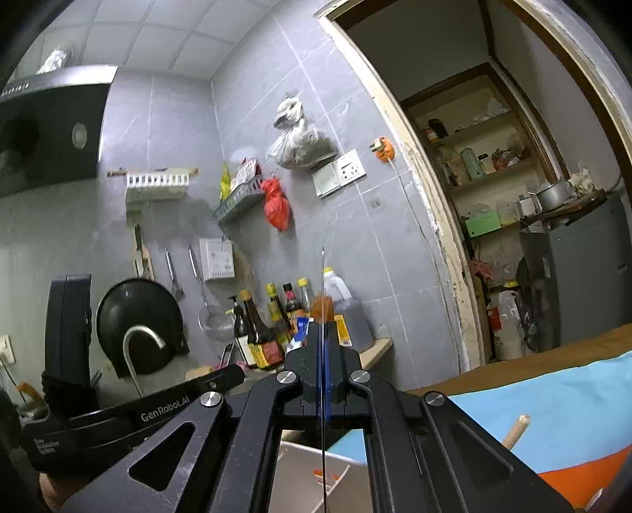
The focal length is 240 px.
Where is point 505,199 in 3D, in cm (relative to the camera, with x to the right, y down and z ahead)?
(138.3, -49.0, 134.2)

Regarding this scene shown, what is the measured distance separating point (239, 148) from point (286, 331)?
807mm

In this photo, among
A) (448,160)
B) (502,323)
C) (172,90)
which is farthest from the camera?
(448,160)

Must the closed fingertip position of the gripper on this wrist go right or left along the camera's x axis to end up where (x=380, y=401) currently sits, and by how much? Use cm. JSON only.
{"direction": "right", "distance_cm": 1.9}

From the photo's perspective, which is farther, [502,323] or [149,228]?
[502,323]

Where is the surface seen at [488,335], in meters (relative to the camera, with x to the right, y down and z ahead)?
(1.042, 0.422, 1.169)

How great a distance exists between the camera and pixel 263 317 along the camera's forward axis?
810 millimetres

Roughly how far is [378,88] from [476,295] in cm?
65.6

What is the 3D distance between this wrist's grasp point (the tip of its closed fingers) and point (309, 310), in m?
0.67

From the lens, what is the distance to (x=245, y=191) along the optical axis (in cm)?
79.3

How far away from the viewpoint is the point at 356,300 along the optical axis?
65.6 centimetres

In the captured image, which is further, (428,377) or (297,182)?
(297,182)

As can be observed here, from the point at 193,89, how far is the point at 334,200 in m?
1.15

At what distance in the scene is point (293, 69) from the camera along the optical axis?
2.314 feet

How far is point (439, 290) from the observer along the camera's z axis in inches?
22.06

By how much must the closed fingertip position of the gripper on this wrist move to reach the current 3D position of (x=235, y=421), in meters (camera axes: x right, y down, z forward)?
(-0.028, 0.014, -0.065)

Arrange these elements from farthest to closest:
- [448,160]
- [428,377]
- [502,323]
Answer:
[448,160]
[502,323]
[428,377]

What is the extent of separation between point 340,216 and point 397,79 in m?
1.71

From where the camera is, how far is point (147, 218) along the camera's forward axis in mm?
727

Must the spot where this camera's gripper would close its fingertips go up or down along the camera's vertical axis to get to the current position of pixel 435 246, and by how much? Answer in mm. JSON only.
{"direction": "up", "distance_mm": 86}

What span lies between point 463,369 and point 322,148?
74.5 cm

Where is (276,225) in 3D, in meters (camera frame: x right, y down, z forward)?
(-0.135, -0.133, 0.785)

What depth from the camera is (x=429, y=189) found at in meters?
0.55

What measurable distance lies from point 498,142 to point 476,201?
0.53 meters

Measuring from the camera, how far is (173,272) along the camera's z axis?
76.0 centimetres

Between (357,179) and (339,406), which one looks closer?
(339,406)

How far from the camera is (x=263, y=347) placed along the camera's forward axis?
701 millimetres
